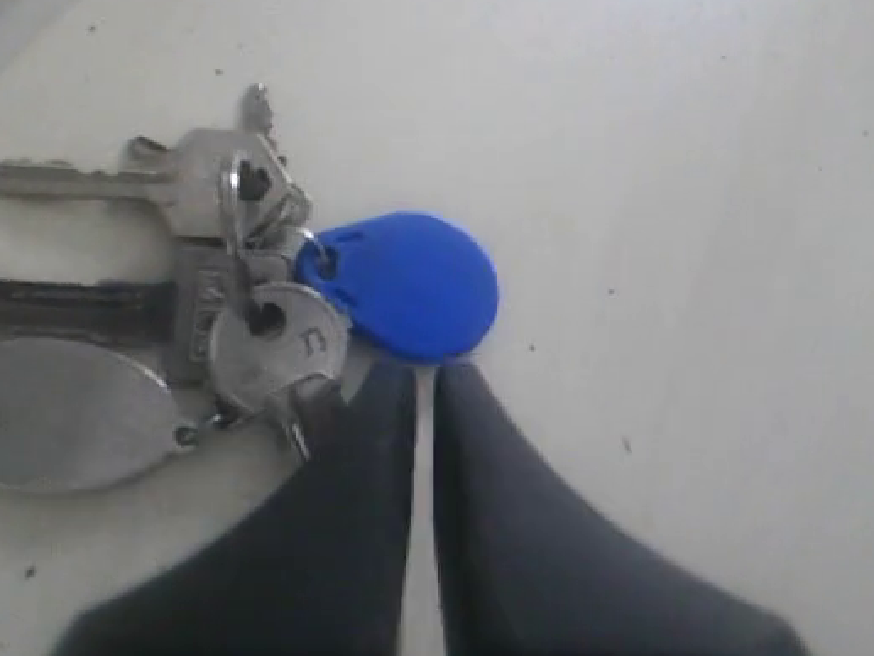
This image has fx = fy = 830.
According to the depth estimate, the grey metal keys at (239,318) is 0.143 m from the camera.
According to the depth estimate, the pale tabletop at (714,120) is 0.194 m from the camera.
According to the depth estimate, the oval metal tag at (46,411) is 0.136 m from the camera.
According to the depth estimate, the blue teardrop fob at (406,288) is 0.156 m from the camera.
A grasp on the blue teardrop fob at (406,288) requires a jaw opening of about 0.034 m.
